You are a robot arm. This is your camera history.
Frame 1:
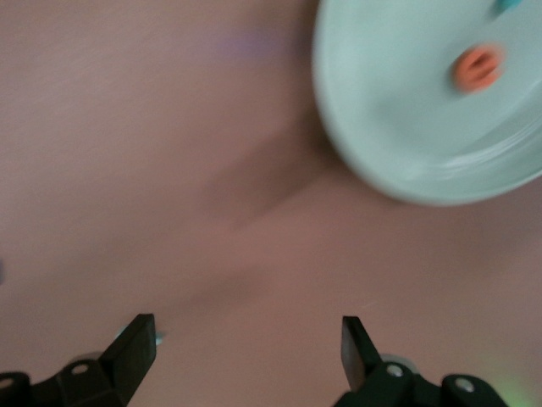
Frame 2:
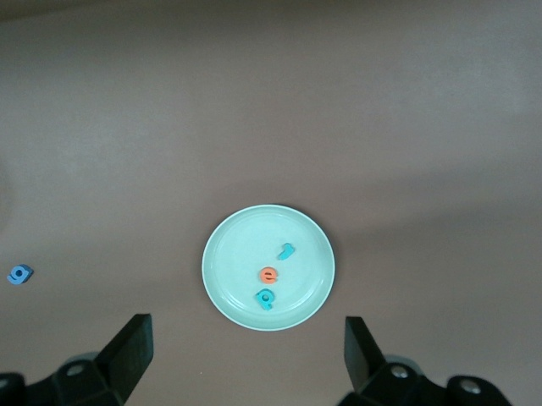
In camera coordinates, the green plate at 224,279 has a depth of 50.9 centimetres.
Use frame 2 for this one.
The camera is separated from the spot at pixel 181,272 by 51.4 centimetres.
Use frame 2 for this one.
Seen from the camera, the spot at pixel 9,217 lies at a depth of 50.1 centimetres.
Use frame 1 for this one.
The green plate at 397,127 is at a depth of 21.9 centimetres.
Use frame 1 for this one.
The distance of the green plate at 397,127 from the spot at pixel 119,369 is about 20.5 centimetres.
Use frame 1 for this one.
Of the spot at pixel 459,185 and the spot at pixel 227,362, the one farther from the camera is the spot at pixel 227,362.
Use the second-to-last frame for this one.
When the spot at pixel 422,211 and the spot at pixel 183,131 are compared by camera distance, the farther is the spot at pixel 422,211.
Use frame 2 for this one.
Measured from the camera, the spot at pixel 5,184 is 49.3 centimetres away.
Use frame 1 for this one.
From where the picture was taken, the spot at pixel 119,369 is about 11.5 centimetres away.
